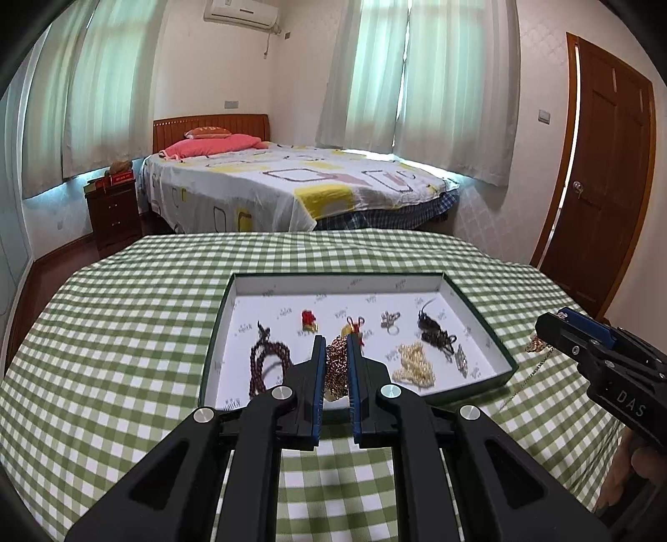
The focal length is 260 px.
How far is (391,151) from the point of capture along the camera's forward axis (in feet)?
5.893

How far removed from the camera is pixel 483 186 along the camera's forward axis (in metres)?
1.481

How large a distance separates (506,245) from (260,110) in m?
2.813

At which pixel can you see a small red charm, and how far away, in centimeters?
(309, 321), 30.3 centimeters

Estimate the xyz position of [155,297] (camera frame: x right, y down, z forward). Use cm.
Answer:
(-27.7, 2.8, 31.8)

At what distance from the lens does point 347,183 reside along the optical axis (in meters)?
0.787

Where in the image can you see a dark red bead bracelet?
[267,363]

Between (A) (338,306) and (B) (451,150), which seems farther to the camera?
(B) (451,150)

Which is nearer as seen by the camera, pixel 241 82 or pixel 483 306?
pixel 483 306

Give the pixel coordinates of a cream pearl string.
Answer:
(417, 365)

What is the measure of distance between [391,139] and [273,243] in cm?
168.6

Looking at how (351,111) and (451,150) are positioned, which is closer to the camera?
(451,150)

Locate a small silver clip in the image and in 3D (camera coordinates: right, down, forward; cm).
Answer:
[461,361], at (14.9, 9.9, 27.0)

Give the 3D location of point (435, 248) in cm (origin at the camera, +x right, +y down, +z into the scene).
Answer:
(25.2, -7.9, 61.9)

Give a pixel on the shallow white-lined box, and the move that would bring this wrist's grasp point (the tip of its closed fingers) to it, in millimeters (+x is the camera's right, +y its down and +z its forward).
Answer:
[334,277], offset (-3, -36, 232)

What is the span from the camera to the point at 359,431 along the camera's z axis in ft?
0.207

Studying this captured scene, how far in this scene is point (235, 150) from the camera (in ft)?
5.991

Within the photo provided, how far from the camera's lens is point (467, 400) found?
0.230 metres

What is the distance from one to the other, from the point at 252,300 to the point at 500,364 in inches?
13.27

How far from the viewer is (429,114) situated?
1426 millimetres

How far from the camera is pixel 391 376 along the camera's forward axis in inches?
10.08

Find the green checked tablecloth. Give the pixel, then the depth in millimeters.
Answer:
(125, 334), 246 millimeters

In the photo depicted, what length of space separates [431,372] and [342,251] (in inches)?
11.39
